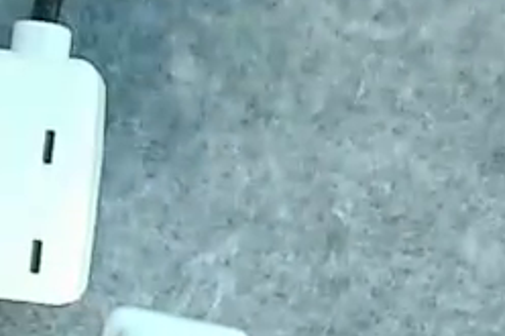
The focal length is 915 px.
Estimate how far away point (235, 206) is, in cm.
20.7
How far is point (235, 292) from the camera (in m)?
0.207
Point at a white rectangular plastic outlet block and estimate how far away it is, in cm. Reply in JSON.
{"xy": [17, 176], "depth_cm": 18.6}
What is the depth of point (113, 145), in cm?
20.5
